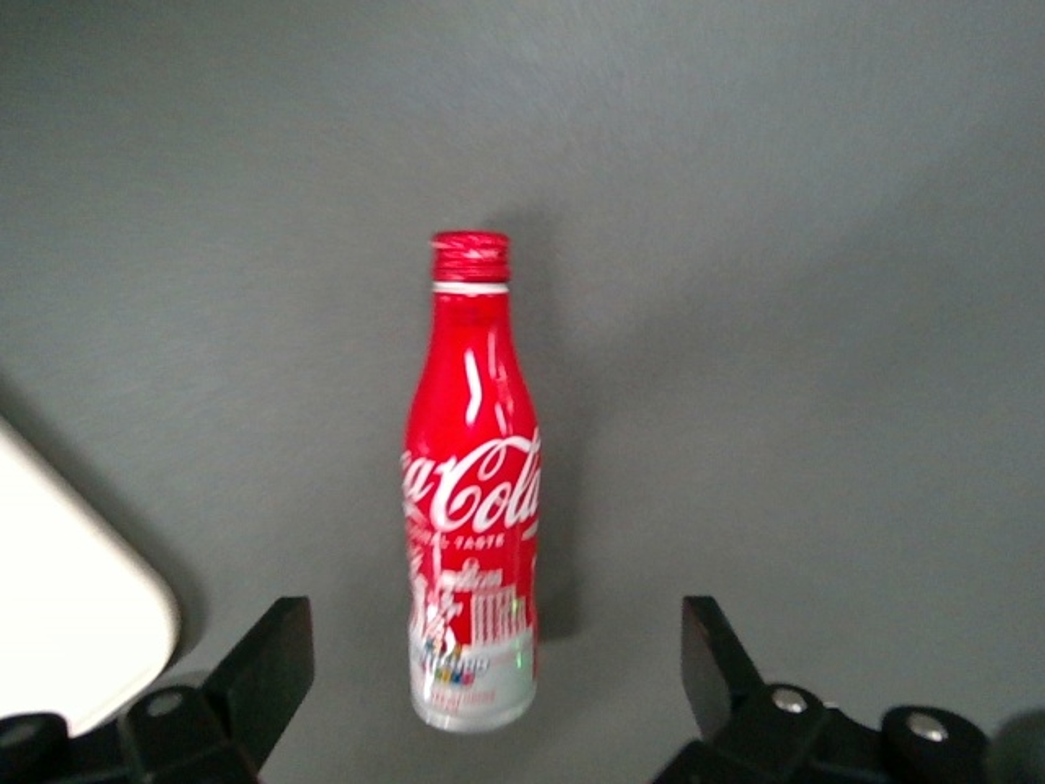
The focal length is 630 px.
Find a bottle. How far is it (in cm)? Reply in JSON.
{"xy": [474, 440], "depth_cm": 19.3}
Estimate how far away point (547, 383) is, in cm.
25.6
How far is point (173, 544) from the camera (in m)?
0.265
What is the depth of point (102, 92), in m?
0.230
